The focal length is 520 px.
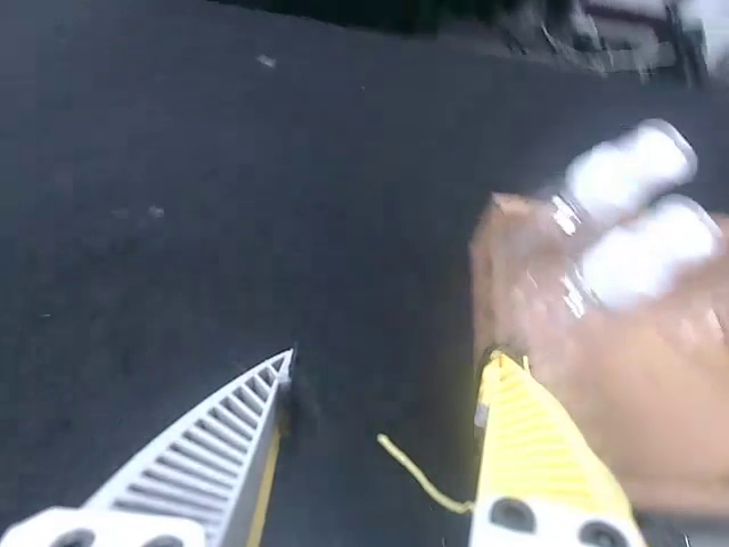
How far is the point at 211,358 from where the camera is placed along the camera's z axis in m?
0.293

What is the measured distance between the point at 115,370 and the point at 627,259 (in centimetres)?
25.9

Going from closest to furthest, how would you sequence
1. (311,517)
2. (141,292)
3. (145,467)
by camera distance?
(145,467)
(311,517)
(141,292)

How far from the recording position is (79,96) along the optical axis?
38.6 centimetres

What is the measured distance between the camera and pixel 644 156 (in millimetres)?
194

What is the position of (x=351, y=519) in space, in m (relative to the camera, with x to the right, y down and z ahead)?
(0.000, 0.124, 0.258)

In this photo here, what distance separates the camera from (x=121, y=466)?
0.266 m

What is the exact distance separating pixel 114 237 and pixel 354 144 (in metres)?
0.173

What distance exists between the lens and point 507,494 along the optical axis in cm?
8.2

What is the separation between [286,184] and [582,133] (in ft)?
0.725

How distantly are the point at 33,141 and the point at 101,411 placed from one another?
20.7 centimetres

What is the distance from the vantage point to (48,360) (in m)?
0.291

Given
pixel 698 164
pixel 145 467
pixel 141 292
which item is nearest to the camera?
pixel 145 467

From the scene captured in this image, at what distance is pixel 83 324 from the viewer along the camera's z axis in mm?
301

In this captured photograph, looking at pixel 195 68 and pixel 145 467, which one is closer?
pixel 145 467

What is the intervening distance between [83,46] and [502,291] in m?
0.375

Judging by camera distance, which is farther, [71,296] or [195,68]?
[195,68]

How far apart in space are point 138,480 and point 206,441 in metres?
0.014

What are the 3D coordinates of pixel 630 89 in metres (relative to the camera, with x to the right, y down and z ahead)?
(0.219, -0.140, 0.409)

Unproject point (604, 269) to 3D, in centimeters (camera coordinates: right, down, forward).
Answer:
(10.1, 0.1, 20.9)

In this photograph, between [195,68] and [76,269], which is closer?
[76,269]

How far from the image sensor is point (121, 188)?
13.70 inches

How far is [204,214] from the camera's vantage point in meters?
0.340
